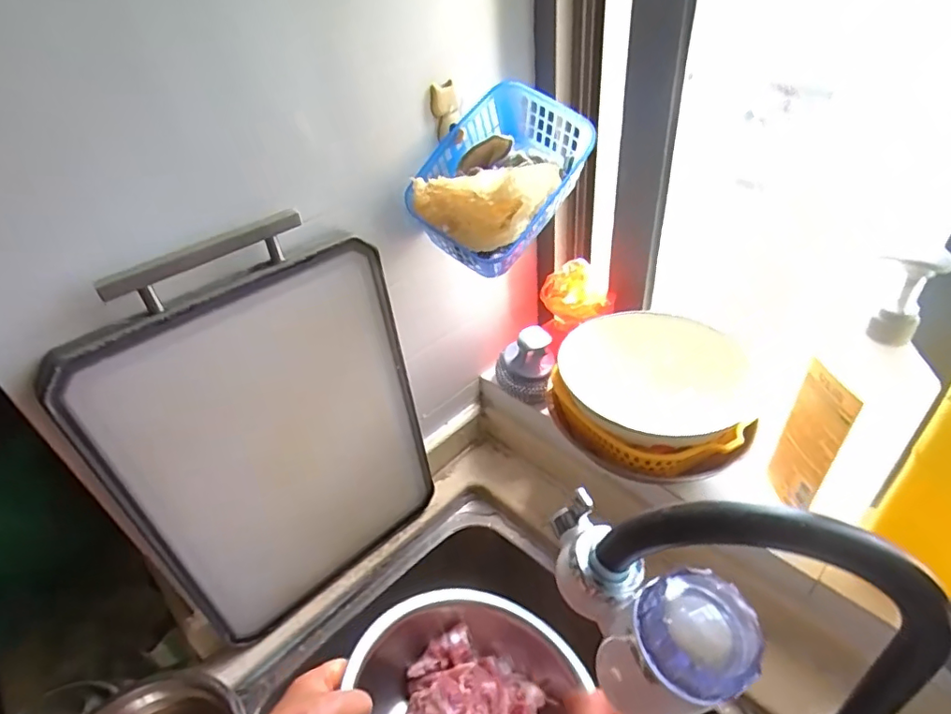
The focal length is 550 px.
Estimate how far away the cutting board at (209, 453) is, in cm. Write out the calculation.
Opposite edges: (124, 270), (347, 567)
Physical span ≈ 34.3 cm
Span in pixels = √((347 − 124)² + (567 − 270)²) = 371 px
Distance from the camera = focal length × physical span ÷ span in pixels = 550 × 34.3 ÷ 371 = 50.8 cm
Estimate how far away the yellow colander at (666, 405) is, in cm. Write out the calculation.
Opposite edges: (549, 394), (758, 394)
Physical span ≈ 23.2 cm
Span in pixels = 758 − 549 = 209 px
Distance from the camera = focal length × physical span ÷ span in pixels = 550 × 23.2 ÷ 209 = 61.1 cm
